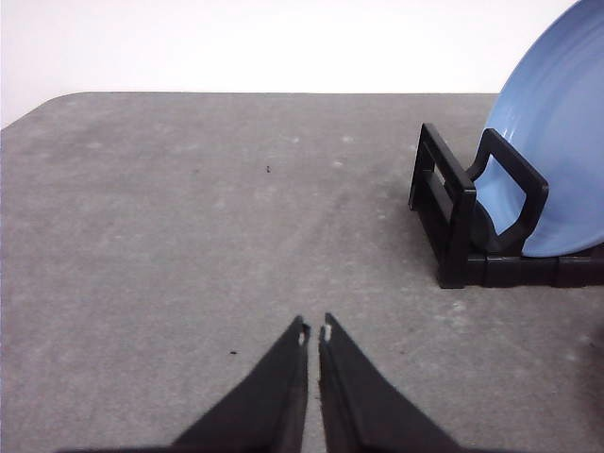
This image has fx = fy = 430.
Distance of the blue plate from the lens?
~36 cm
